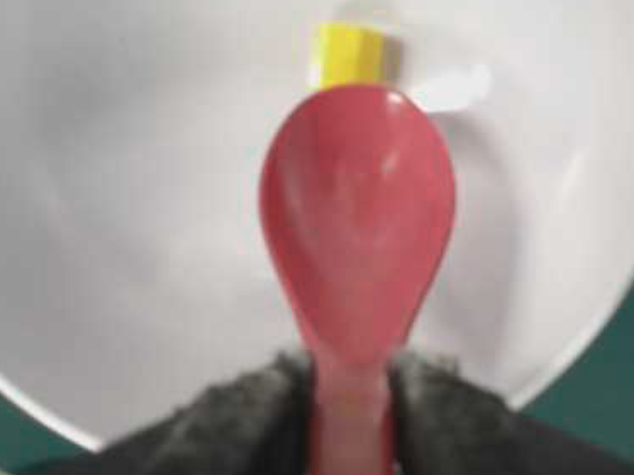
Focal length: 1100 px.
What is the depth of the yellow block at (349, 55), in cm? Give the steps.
Real span: about 1.4 cm
Edge pixels: (314, 55), (380, 55)
Span in pixels = 380 - 314 = 66 px
Depth = focal length * real span / span in pixels = 1100 * 1.4 / 66 = 23.3 cm
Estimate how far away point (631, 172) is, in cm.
19.7
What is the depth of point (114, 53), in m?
0.23
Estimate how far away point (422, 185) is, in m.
0.19
